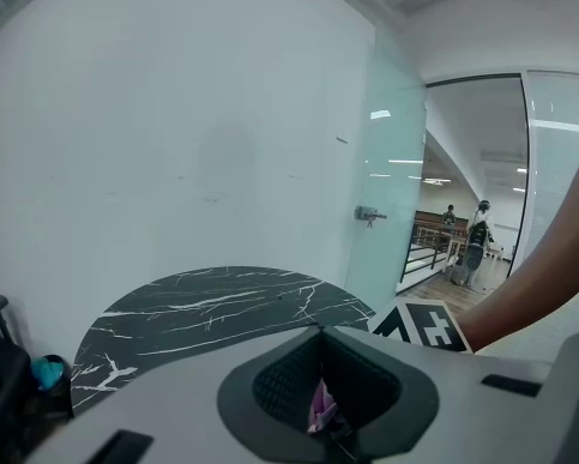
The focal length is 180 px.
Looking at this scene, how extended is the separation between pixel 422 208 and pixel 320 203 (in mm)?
4257

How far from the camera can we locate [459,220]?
10.127 ft

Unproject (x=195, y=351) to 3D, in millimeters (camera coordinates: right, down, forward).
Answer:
(-210, 252, 332)

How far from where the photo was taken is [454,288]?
1989mm

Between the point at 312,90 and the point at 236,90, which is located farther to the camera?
the point at 312,90

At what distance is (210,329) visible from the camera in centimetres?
41.0

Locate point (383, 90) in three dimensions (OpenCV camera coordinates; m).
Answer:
(0.604, -0.998, 0.969)

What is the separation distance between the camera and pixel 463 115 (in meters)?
1.563

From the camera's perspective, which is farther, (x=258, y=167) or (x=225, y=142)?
(x=258, y=167)

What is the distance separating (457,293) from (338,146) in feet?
8.797

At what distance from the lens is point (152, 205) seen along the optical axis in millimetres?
643

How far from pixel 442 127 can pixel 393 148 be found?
5.167 ft

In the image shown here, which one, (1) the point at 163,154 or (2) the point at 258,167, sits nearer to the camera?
(1) the point at 163,154

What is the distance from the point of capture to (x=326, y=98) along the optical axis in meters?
0.845

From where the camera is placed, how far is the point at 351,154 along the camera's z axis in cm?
98.6

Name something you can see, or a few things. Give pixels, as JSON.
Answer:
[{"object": "glass door", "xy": [388, 175]}]

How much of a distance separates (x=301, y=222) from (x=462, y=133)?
3145 mm

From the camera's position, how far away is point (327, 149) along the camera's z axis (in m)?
0.919
